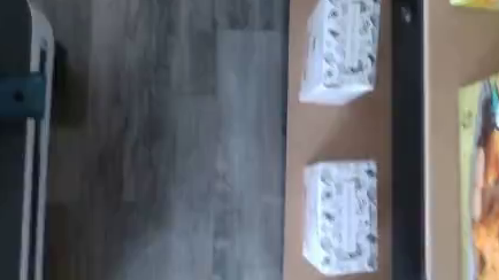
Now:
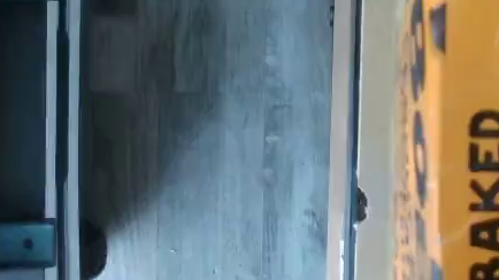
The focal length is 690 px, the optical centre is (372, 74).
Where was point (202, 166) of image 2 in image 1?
[150, 277]
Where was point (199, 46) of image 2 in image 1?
[149, 154]
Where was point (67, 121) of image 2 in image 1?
[37, 236]
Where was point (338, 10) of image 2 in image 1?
[292, 118]
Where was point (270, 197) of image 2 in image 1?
out of view
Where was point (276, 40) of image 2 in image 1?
[226, 147]
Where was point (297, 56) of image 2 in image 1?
[246, 162]
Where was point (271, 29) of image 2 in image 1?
[222, 135]
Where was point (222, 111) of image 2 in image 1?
[171, 219]
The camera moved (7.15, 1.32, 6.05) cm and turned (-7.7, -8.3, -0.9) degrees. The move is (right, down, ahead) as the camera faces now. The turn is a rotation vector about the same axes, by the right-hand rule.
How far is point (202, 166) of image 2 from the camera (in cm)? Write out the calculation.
Match in image 1: (150, 277)
Lens distortion: small
Without the rotation = (150, 277) rotated by (7.7, 8.3, 0.9) degrees = (259, 172)
Disparity in x = 259 − 202 = 57 px
Pixels from centre = 259 − 372 = -113 px
Depth = (focal length × move right − pixels from centre × move ahead) / disparity = (690 × 7.15 − (-113) × 6.05) / 57 = (4933.5 − (-683.65)) / 57 = 5617.15 / 57 = 98.5 cm
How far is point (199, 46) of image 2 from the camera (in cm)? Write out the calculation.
Match in image 1: (149, 154)
Lens distortion: small
Without the rotation = (149, 154) rotated by (7.7, 8.3, 0.9) degrees = (256, 57)
Disparity in x = 256 − 199 = 57 px
Pixels from centre = 256 − 372 = -116 px
Depth = (focal length × move right − pixels from centre × move ahead) / disparity = (690 × 7.15 − (-116) × 6.05) / 57 = (4933.5 − (-701.8)) / 57 = 5635.3 / 57 = 98.9 cm
